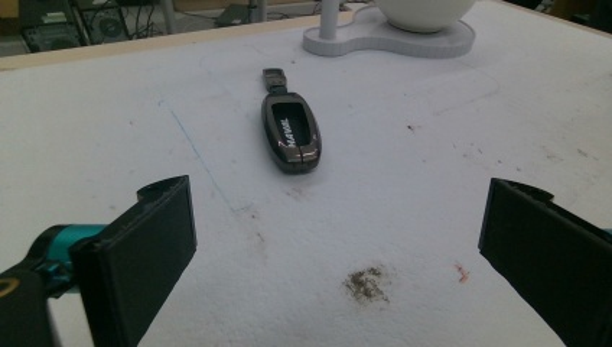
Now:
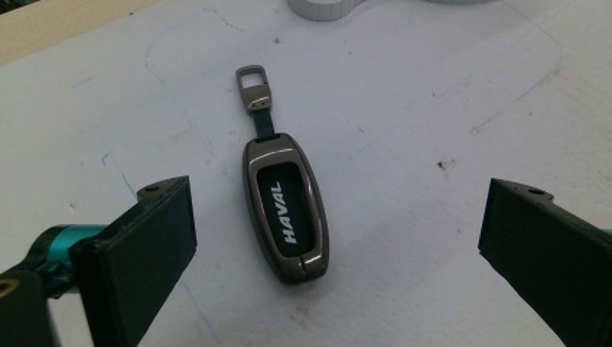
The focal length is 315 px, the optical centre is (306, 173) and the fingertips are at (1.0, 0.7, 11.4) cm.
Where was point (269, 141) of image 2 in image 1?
[283, 95]
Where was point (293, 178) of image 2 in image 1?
[298, 113]
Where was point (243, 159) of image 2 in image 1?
[262, 107]
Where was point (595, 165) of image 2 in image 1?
[530, 138]
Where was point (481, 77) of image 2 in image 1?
[440, 90]
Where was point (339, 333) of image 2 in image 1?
[325, 206]
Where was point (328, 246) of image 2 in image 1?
[320, 150]
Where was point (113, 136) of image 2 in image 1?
[169, 93]
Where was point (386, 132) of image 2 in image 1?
[369, 108]
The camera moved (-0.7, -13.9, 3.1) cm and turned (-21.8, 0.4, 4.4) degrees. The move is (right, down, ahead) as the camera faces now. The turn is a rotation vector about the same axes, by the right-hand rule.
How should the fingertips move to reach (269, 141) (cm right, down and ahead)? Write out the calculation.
Same point in image 1: (283, 95)
Lens distortion: small
Without the rotation = (283, 95) rotated by (21.8, -0.4, -4.4) degrees = (264, -51)
Parallax in y = -51 - 141 = -192 px
Pixels from centre = -51 - 173 = -224 px
Depth = (focal length × move down - pixels from centre × move ahead) / parallax = (315 × (-13.9) - (-224) × 3.1) / (-192) = (-4378.5 - (-694.4)) / (-192) = -3684.1 / (-192) = 19.2 cm
Right of the camera = (x - centre x) × depth / focal length = (269 - 306) × 19.2 / 315 = -2.3 cm
Down from the camera = (y - centre y) × depth / focal length = (141 - 173) × 19.2 / 315 = -2.0 cm
From the fingertips = (right, down, depth) - fingertips = (-2.3, -2.0, 19.2) - (1.0, 0.7, 11.4) = (-3.3, -2.7, 7.8) cm
Between the fingers? no
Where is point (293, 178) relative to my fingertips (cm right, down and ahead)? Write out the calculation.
Same point in image 1: (298, 113)
Lens distortion: small
Without the rotation = (298, 113) rotated by (21.8, -0.4, -4.4) degrees = (284, -27)
Parallax in y = -27 - 178 = -205 px
Pixels from centre = -27 - 173 = -200 px
Depth = (focal length × move down - pixels from centre × move ahead) / parallax = (315 × (-13.9) - (-200) × 3.1) / (-205) = (-4378.5 - (-620)) / (-205) = -3758.5 / (-205) = 18.3 cm
Right of the camera = (x - centre x) × depth / focal length = (293 - 306) × 18.3 / 315 = -0.8 cm
Down from the camera = (y - centre y) × depth / focal length = (178 - 173) × 18.3 / 315 = 0.3 cm
From the fingertips = (right, down, depth) - fingertips = (-0.8, 0.3, 18.3) - (1.0, 0.7, 11.4) = (-1.8, -0.4, 6.9) cm
Between the fingers? no
